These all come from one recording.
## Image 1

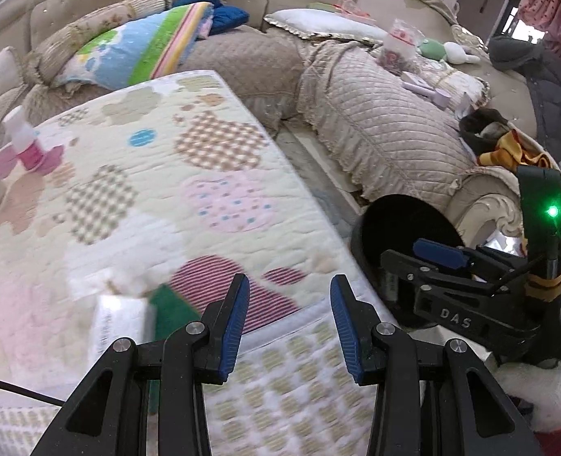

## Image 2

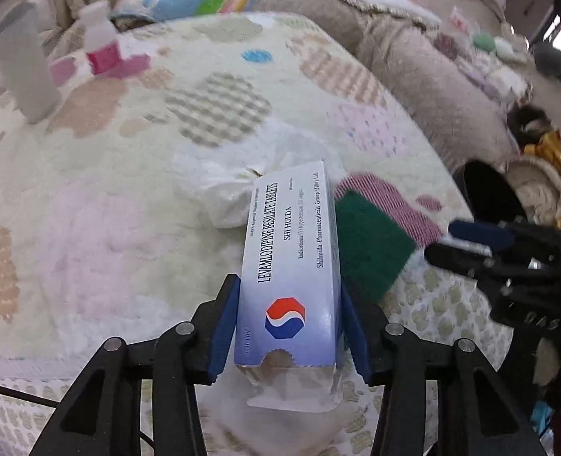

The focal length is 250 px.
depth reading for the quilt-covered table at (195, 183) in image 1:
0.280 m
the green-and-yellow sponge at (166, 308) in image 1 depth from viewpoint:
0.176 m
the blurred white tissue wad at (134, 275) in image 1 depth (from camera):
0.211 m
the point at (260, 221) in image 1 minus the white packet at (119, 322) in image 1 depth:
0.119 m
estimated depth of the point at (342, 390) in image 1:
0.183 m
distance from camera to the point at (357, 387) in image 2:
0.143 m
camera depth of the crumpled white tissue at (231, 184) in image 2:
0.162 m
